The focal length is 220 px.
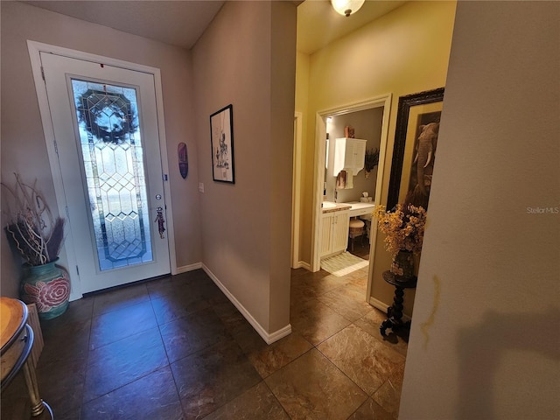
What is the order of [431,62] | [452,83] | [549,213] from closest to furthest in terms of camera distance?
[549,213] < [452,83] < [431,62]

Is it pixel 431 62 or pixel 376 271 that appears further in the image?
pixel 376 271

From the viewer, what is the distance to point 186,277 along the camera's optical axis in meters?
2.78

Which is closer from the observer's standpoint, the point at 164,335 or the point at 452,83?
the point at 452,83

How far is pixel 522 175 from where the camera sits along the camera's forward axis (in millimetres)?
525

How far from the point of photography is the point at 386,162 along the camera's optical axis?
6.64 ft

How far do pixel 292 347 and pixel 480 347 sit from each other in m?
1.40

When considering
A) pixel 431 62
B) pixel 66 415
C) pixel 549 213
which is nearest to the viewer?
pixel 549 213

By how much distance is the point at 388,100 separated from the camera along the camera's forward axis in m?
1.93

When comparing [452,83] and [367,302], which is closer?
[452,83]

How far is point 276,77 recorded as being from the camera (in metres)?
1.41

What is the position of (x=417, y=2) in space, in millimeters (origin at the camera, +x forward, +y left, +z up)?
(1673, -1035, 1561)

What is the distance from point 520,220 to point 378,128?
4067 mm

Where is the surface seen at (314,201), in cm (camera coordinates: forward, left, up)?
(286, -44, 11)

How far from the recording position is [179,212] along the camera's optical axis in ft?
9.11

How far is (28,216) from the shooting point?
1898 millimetres

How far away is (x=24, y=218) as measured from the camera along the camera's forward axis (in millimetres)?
1854

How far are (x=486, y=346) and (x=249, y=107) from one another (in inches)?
66.8

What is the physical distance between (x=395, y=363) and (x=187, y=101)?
323 centimetres

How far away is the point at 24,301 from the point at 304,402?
2.41 meters

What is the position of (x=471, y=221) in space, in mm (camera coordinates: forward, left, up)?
(614, -527, -33)

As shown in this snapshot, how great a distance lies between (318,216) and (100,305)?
2.54 meters

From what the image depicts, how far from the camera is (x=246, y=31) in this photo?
5.14ft
